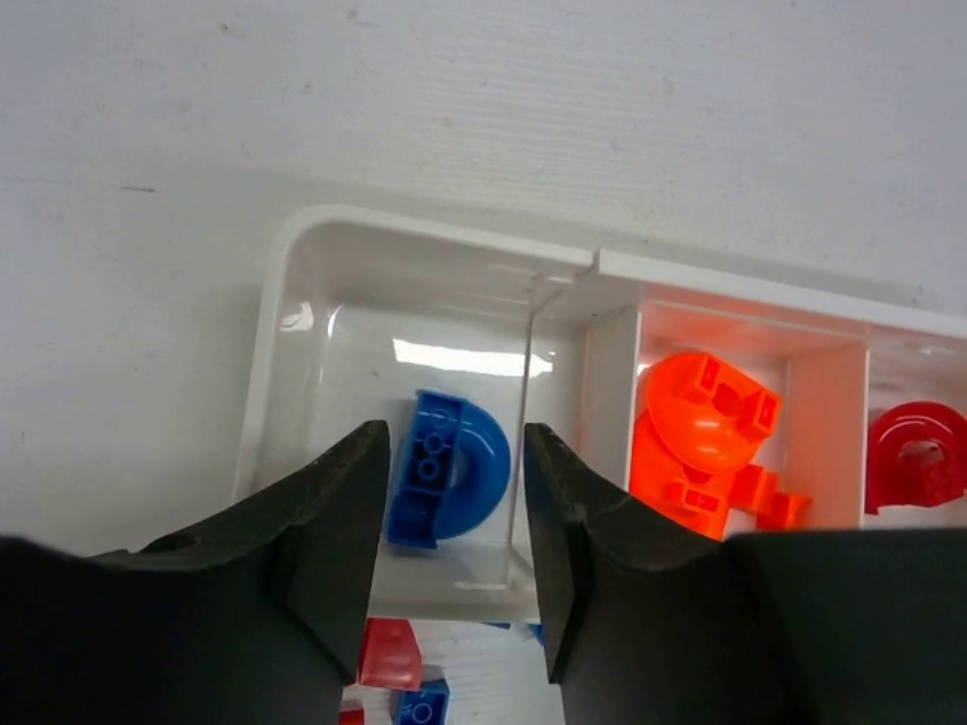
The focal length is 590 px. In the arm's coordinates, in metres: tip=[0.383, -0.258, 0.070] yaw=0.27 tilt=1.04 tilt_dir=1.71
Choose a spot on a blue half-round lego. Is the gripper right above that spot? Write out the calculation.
Blue half-round lego: at (446, 487)
Where the gripper would land: (442, 439)
Gap right in the image ≈ 0.001 m
Gap up in the image ≈ -0.015 m
Image right, in the arm's axes = (cos(yaw), sin(yaw)) = (cos(0.27), sin(0.27)) = (0.964, 0.267)
Image up, in the arm's axes = (-sin(yaw), cos(yaw)) = (-0.267, 0.964)
Move = gap right × image right + gap up × image up = 0.001 × (0.964, 0.267) + (-0.015) × (-0.267, 0.964) = (0.005, -0.014) m
New position = tip + move = (0.383, -0.258) + (0.005, -0.014) = (0.388, -0.272) m
Length of the move = √(0.005² + (-0.014)²) = 0.015 m
Lined up (within 0.02 m)? 0.015 < 0.02, so yes
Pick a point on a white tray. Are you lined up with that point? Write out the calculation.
White tray: at (454, 249)
Where the gripper would land: (442, 439)
Gap right in the image ≈ -0.002 m
Gap up in the image ≈ 0.049 m
Image right, in the arm's axes = (cos(yaw), sin(yaw)) = (cos(0.27), sin(0.27)) = (0.964, 0.267)
Image up, in the arm's axes = (-sin(yaw), cos(yaw)) = (-0.267, 0.964)
Move = gap right × image right + gap up × image up = -0.002 × (0.964, 0.267) + 0.049 × (-0.267, 0.964) = (-0.015, 0.047) m
New position = tip + move = (0.383, -0.258) + (-0.015, 0.047) = (0.368, -0.211) m
Length of the move = √((-0.015)² + 0.047²) = 0.049 m
Lined up (within 0.02 m)? 0.049 ≥ 0.02, so no
